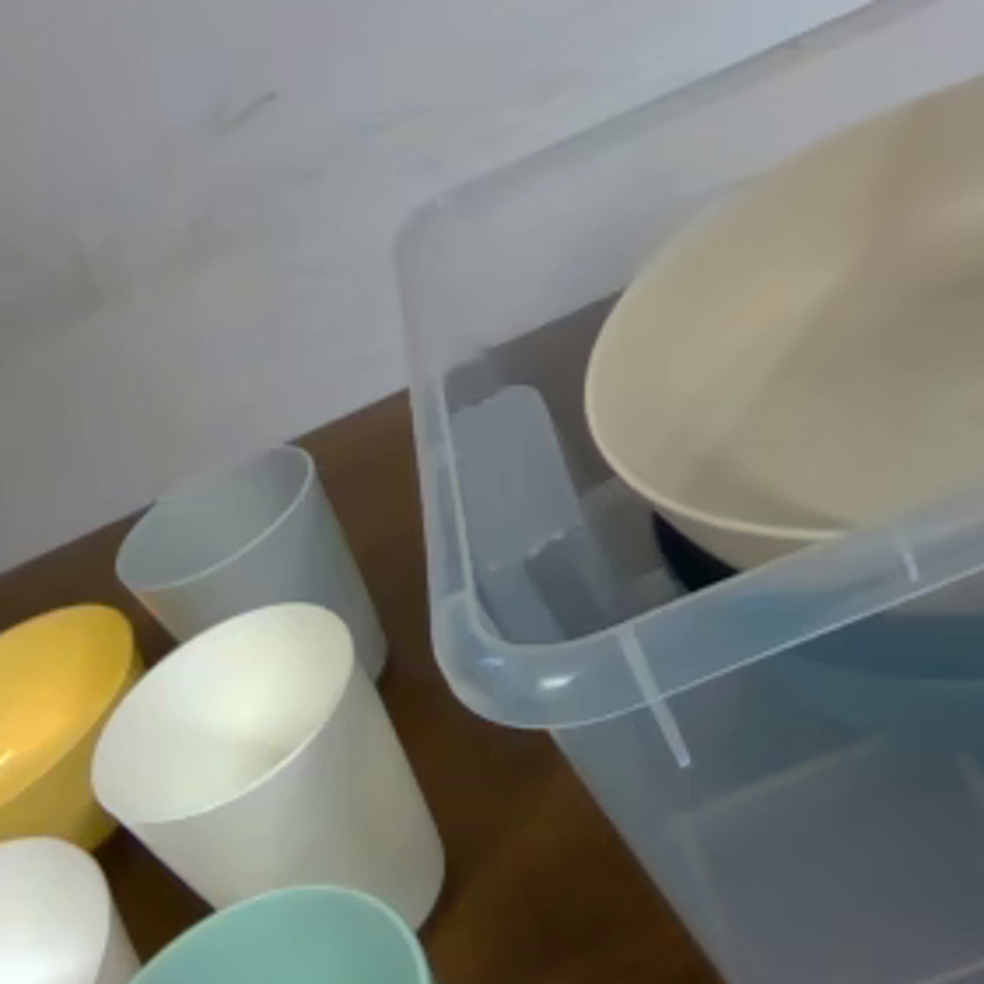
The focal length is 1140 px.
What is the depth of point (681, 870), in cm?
20.2
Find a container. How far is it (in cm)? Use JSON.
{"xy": [824, 733], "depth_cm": 18.8}
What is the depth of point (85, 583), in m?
0.59
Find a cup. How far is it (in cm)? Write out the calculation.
Pixel: (239, 824)
Opposite edges: (153, 850), (395, 738)
Apparent span = sqrt((395 - 153)^2 + (850 - 738)^2) = 267 px
Actual span: about 6.3 cm
Distance = focal length * actual span / apparent span = 1140 * 6.3 / 267 = 26.9 cm
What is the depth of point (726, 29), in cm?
57.0
